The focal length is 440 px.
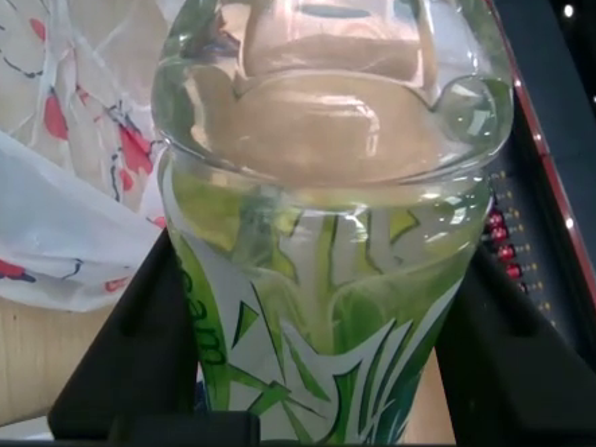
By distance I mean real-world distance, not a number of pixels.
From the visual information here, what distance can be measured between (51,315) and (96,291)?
0.02 meters

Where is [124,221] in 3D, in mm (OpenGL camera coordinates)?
(-84, 1, -211)

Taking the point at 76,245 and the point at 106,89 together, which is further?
the point at 106,89

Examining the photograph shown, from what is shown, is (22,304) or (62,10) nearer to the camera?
(22,304)

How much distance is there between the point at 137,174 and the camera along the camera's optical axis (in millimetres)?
315

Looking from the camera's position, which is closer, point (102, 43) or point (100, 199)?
point (100, 199)

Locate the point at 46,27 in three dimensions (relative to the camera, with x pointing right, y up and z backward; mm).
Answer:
(-155, 120, -264)

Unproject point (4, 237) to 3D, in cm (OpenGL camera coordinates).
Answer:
(-11.3, -0.5, -16.5)

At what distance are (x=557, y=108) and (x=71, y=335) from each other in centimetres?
292.2

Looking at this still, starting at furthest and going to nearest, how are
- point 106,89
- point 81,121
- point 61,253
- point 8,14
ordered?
point 106,89, point 81,121, point 8,14, point 61,253

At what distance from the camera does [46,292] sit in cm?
18.5

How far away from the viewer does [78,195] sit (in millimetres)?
188

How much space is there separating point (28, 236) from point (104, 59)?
192mm

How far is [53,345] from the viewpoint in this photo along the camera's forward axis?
20.1cm

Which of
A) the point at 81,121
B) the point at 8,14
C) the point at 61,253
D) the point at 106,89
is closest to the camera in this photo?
the point at 61,253

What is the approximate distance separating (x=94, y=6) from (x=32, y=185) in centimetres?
21.1

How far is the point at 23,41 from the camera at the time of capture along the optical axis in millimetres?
241

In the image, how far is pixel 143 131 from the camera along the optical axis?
333 mm

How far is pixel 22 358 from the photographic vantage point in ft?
0.60

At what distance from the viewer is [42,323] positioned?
0.651 feet

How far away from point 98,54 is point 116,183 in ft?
0.33

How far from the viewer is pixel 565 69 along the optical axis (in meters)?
2.61

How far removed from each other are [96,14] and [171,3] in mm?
66
